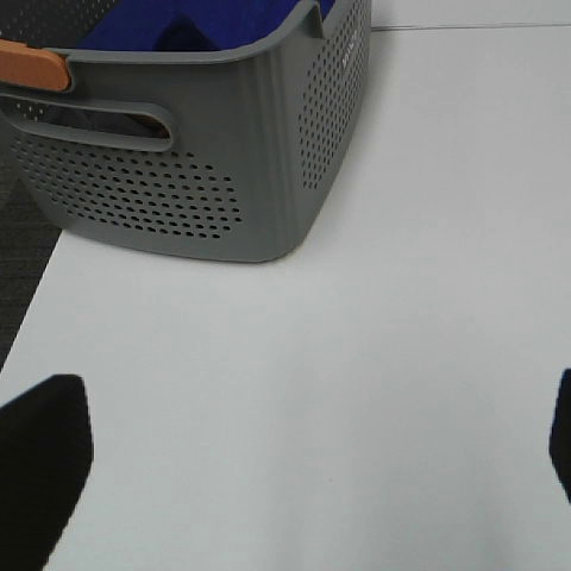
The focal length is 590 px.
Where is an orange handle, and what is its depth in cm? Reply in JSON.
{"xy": [2, 61], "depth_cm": 33.5}
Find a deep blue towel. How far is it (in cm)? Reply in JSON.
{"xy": [211, 22], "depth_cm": 52.4}
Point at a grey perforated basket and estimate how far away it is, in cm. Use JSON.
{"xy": [194, 179], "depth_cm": 39.5}
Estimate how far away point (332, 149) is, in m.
0.499
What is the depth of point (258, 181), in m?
0.396
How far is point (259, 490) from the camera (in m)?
0.356
